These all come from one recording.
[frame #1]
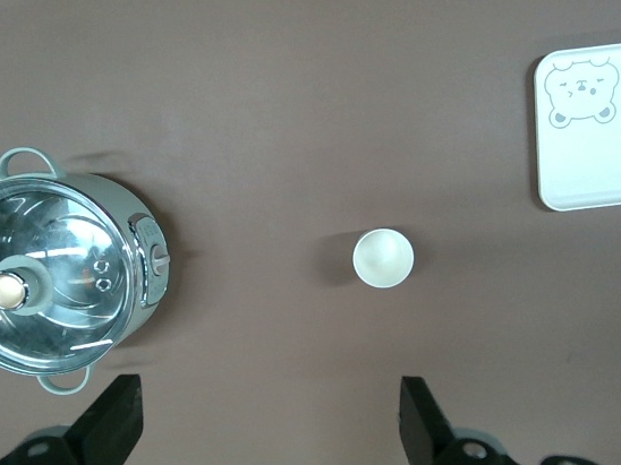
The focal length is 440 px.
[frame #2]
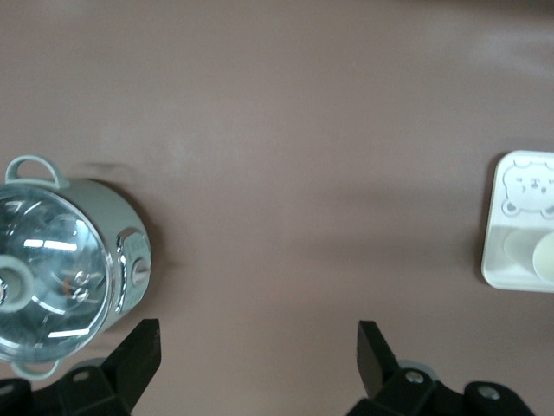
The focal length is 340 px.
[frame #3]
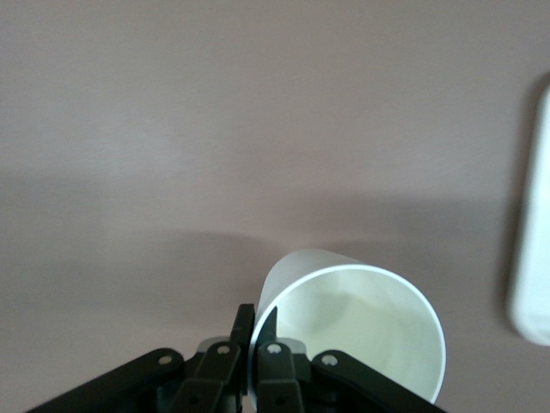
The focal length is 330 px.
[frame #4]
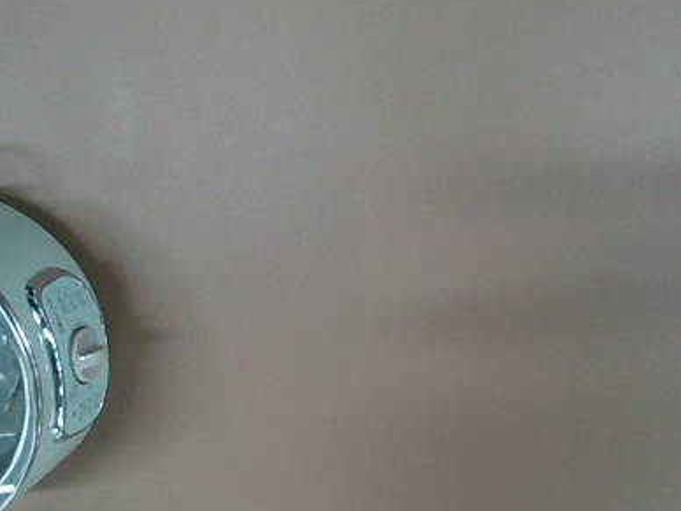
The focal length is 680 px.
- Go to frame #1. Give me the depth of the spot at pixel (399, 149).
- 24.9 in.
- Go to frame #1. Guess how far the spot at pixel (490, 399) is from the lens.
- 26.9 in.
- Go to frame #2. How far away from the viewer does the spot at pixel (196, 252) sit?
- 22.2 in.
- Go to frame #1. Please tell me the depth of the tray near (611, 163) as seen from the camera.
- 25.0 in.
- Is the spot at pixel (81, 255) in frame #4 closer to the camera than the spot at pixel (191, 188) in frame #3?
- No.
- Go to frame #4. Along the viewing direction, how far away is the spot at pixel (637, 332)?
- 21.9 in.
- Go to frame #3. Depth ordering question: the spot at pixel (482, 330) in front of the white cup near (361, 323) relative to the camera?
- No.
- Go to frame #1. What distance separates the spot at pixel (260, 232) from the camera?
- 25.4 in.
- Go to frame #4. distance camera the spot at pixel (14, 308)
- 17.5 in.
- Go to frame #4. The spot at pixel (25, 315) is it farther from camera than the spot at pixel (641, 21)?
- No.
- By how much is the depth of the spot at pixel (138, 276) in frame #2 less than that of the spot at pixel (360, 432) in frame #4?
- 3.8 in.
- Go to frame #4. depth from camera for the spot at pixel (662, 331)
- 21.8 in.
